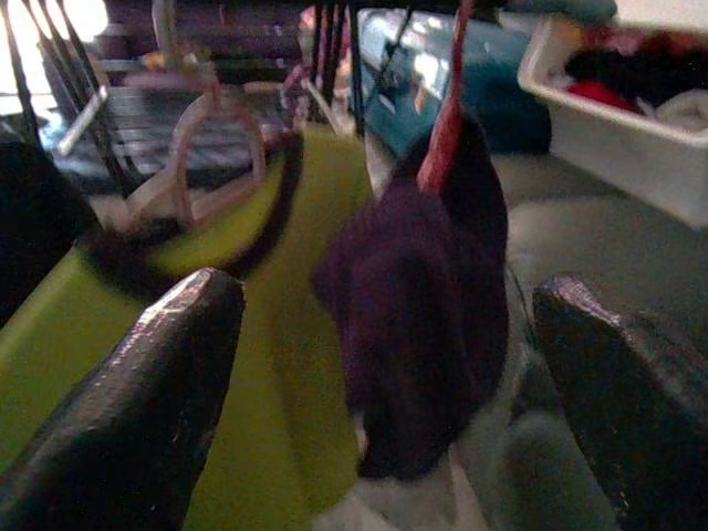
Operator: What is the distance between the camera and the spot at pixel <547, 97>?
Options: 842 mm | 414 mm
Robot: 842 mm
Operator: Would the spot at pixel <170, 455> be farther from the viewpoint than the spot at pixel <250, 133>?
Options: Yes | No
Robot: No
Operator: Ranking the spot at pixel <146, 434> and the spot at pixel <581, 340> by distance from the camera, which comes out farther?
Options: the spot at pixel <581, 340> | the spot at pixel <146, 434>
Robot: the spot at pixel <581, 340>
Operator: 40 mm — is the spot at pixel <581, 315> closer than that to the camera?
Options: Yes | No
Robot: No
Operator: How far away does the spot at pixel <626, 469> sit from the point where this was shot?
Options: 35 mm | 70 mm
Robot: 70 mm
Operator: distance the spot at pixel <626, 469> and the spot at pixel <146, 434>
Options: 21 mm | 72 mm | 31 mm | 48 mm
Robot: 72 mm
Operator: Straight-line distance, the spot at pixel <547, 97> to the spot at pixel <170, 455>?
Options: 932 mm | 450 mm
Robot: 932 mm
